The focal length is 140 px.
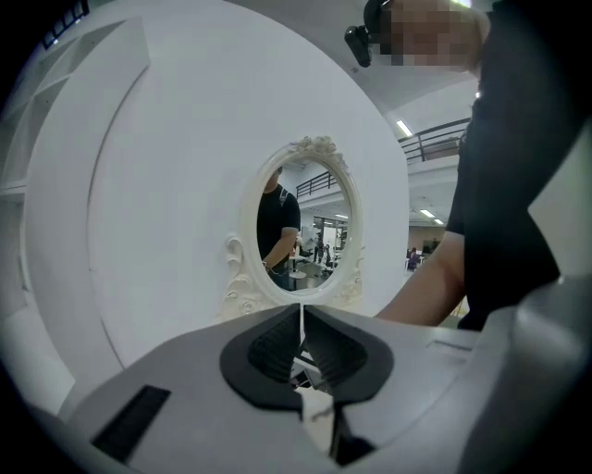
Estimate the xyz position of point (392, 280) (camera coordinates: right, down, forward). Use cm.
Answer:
(70.6, 32.9, 91.0)

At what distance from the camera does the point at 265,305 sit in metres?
0.454

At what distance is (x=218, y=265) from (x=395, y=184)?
1177 millimetres

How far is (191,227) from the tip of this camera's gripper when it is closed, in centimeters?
42.8

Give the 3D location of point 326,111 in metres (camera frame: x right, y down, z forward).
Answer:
(0.139, -0.615, 0.545)

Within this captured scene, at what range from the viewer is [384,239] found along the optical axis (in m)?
0.792

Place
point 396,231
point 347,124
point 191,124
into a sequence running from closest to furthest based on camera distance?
1. point 191,124
2. point 347,124
3. point 396,231

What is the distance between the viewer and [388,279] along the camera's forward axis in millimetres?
873

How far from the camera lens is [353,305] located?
682 millimetres

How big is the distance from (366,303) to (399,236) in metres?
0.557

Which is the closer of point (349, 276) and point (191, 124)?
point (191, 124)

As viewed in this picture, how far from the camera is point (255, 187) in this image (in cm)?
40.8

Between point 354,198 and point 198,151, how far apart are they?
2.132 feet

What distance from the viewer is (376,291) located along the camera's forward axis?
795mm

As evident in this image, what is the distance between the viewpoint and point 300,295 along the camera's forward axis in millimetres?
541

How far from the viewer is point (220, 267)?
40.9 centimetres

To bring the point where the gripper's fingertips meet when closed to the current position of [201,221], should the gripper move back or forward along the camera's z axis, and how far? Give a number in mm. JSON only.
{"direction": "forward", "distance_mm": 266}

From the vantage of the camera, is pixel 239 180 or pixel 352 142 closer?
pixel 239 180

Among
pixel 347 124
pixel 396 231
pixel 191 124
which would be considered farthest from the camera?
pixel 396 231

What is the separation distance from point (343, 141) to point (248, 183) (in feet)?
1.707

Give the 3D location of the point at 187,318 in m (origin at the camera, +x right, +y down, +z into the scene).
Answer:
(-0.380, 0.283, 0.360)

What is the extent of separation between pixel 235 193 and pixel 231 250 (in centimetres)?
17.9

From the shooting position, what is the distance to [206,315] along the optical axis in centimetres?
39.1

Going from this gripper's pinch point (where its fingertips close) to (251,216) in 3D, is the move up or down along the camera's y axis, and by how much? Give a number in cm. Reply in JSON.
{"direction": "up", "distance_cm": 11.5}

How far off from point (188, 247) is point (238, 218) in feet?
0.598

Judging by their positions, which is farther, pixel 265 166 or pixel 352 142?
pixel 352 142

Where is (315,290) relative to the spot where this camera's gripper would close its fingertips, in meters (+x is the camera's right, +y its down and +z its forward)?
(0.069, 0.188, 0.489)
